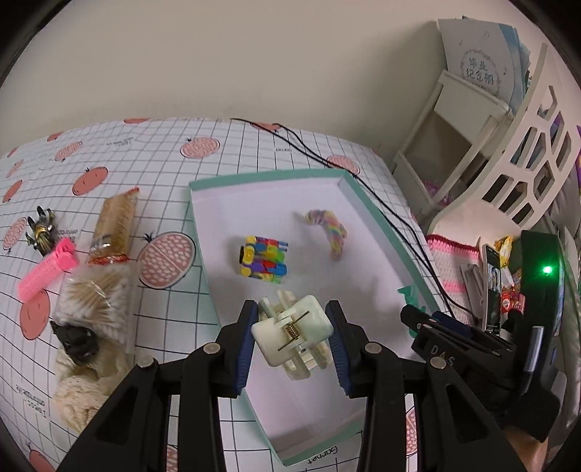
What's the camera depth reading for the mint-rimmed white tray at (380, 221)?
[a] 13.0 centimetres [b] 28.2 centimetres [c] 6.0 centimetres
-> b
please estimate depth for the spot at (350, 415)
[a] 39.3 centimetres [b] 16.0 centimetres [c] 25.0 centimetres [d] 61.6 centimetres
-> b
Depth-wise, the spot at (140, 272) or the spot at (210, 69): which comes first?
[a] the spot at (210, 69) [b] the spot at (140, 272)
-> b
